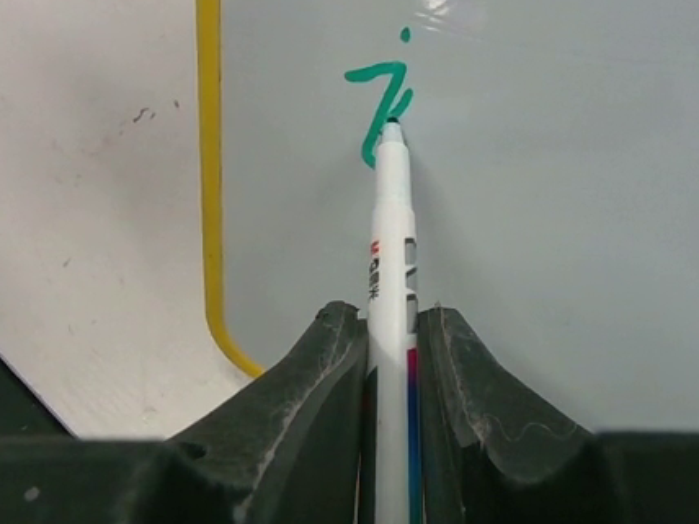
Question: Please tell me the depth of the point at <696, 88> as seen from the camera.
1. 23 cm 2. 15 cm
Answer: 2. 15 cm

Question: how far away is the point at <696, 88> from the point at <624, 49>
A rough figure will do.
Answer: 2 cm

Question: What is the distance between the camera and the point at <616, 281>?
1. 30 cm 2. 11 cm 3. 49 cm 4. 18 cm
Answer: 4. 18 cm

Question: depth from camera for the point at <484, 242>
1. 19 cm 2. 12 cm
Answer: 1. 19 cm

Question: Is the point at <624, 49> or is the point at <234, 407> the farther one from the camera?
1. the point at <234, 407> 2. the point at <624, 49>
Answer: 2. the point at <624, 49>

